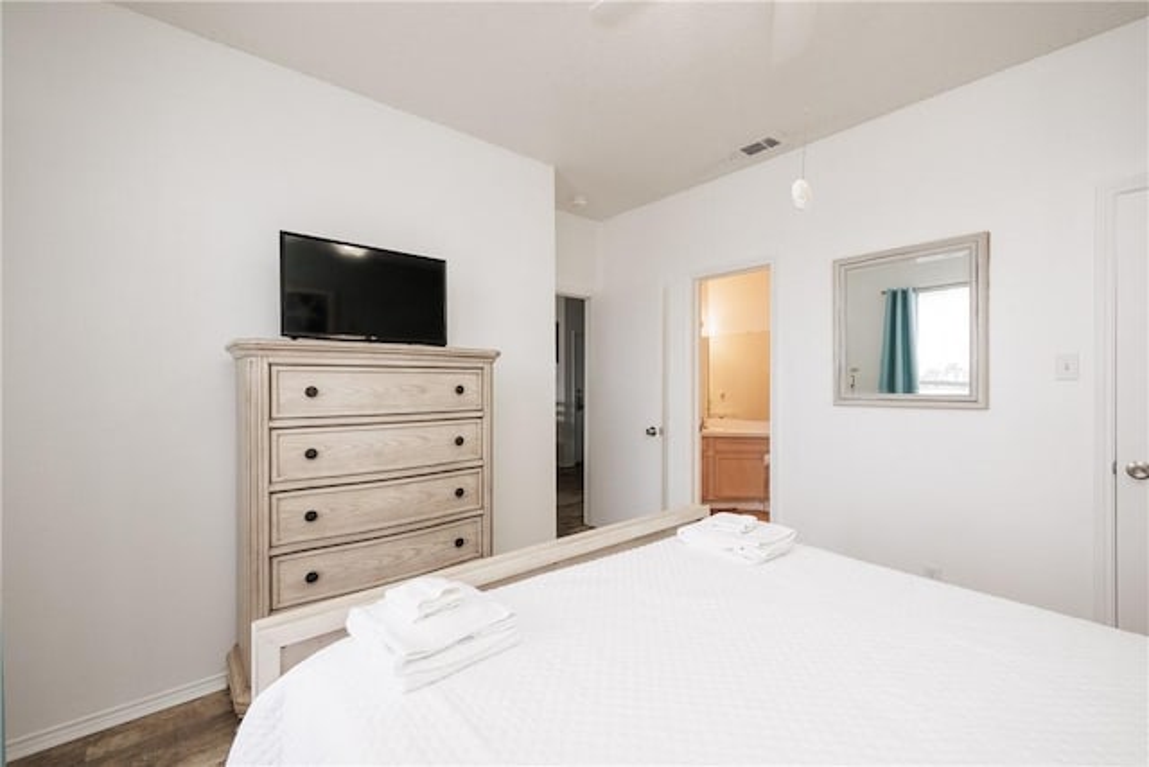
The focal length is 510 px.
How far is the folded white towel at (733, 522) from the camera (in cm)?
176.2
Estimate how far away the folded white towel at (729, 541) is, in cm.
167.4
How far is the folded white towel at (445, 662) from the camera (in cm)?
99.5
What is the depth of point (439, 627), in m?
1.053
